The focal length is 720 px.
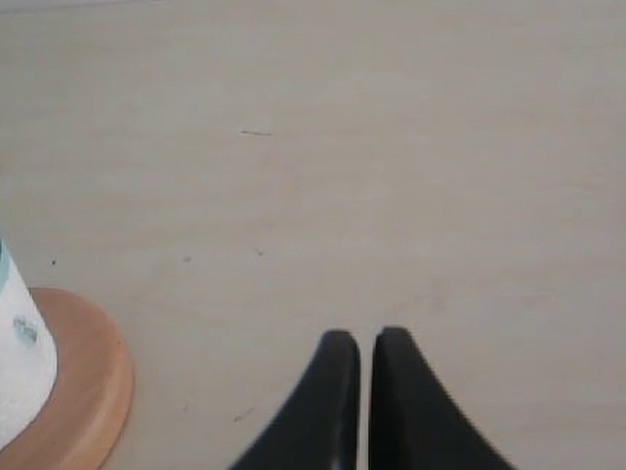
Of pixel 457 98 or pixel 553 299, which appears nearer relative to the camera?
pixel 553 299

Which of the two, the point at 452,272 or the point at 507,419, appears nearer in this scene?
the point at 507,419

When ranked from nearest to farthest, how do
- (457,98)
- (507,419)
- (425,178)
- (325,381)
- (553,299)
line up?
(325,381), (507,419), (553,299), (425,178), (457,98)

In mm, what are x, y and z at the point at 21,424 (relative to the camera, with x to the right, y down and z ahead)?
(-114, 74, 300)

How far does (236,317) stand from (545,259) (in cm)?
15.5

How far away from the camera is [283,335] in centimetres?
34.5

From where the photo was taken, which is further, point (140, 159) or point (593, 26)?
point (593, 26)

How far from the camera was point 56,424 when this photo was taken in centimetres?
30.1

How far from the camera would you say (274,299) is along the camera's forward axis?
0.36 meters

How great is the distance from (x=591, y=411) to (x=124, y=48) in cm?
48.0

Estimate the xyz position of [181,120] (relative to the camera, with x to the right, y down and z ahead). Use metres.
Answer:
(-0.092, -0.081, 0.509)

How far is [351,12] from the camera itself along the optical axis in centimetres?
60.2

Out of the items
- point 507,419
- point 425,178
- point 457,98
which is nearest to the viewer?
point 507,419

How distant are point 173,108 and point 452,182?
222mm

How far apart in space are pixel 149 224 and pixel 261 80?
0.17 meters

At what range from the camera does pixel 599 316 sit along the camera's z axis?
0.32 m

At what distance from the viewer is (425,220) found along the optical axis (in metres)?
0.39

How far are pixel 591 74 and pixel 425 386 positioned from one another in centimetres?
43.4

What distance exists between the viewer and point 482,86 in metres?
0.48

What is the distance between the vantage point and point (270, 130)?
482 millimetres

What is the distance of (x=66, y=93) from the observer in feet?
1.85

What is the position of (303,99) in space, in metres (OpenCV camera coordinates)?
(-0.007, -0.096, 0.505)

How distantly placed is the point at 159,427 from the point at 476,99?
288mm
